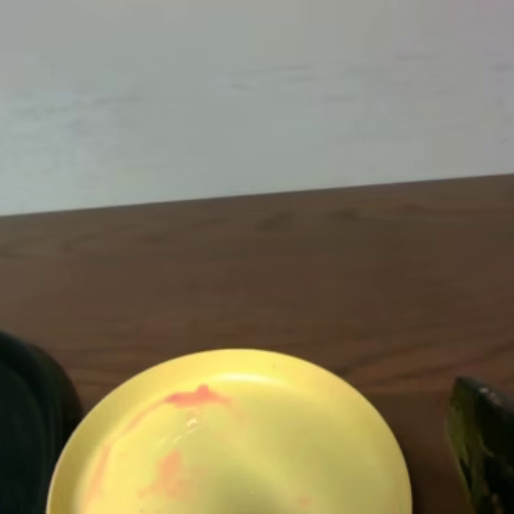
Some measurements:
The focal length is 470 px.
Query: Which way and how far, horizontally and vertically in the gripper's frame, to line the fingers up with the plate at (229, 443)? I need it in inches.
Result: To line the gripper up with the plate at (229, 443) in its own frame, it should move 0.6 in to the right and 5.9 in down.
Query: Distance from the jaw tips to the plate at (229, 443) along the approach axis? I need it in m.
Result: About 0.138 m.
